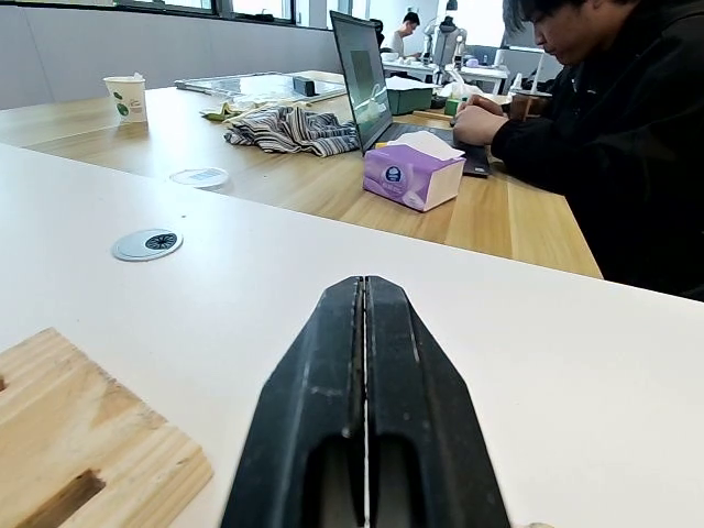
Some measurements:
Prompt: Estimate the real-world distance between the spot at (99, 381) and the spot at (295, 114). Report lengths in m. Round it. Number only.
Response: 0.64

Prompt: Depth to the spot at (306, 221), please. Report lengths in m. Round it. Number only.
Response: 0.40

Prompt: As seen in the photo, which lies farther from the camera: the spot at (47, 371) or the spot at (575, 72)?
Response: spot at (575, 72)

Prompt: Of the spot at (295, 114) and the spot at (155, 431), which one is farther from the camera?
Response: spot at (295, 114)

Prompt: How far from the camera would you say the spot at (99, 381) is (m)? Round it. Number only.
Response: 0.17

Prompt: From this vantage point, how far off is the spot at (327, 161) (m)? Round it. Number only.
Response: 0.65

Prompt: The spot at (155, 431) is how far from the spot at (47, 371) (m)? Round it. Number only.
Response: 0.07

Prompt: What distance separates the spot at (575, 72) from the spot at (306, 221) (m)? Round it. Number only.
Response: 0.75

